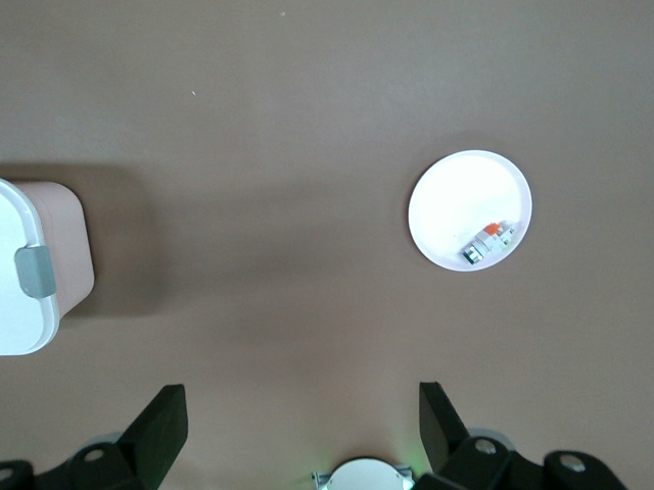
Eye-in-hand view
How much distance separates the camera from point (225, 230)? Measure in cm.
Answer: 62.7 cm
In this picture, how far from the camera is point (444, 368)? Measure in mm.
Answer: 688 mm
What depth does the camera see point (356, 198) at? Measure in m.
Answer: 0.610 m
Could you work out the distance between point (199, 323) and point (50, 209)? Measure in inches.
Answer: 11.0 in
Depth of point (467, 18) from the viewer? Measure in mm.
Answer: 538 mm
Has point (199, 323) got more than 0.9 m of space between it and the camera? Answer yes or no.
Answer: no
